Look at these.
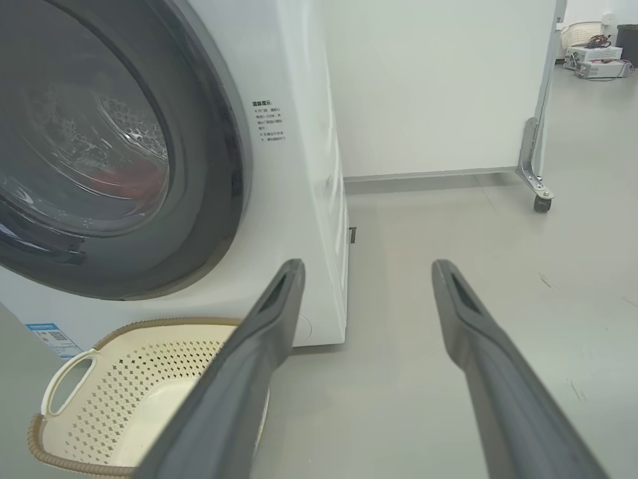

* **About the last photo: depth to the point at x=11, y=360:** 80cm.
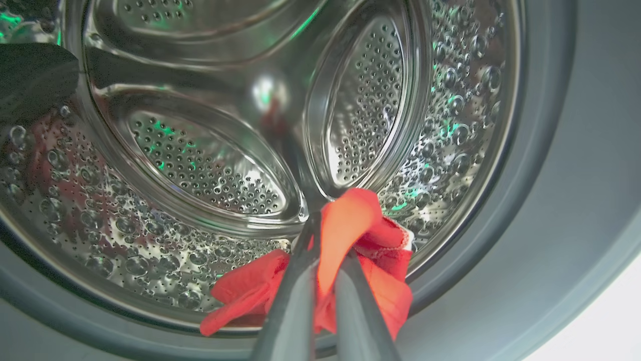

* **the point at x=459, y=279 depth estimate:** 14cm.
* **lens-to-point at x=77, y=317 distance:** 13cm.
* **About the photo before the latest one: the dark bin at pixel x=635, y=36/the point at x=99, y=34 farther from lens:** The dark bin at pixel x=635, y=36.
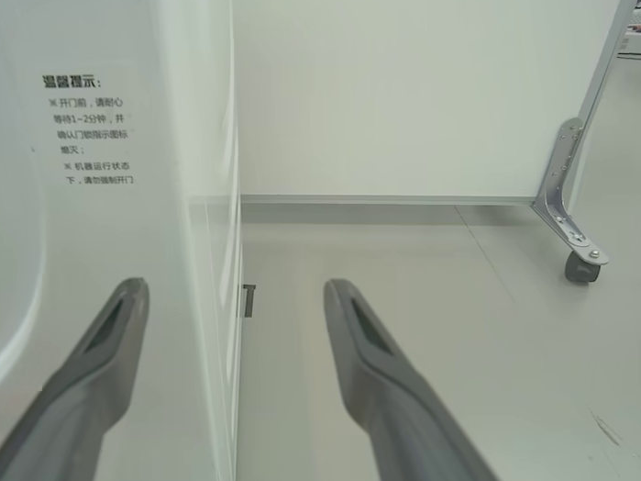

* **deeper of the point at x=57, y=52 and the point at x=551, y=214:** The point at x=551, y=214.
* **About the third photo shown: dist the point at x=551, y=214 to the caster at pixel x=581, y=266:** 13cm.
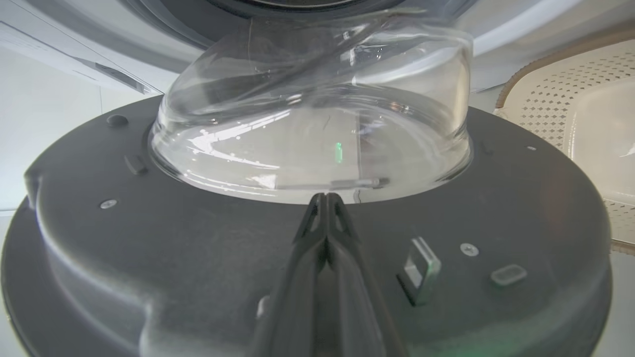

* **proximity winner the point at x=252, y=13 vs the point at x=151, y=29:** The point at x=151, y=29.
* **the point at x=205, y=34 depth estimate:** 29cm.
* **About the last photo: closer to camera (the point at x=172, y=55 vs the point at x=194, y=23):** The point at x=194, y=23.
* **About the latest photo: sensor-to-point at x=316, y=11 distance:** 35cm.
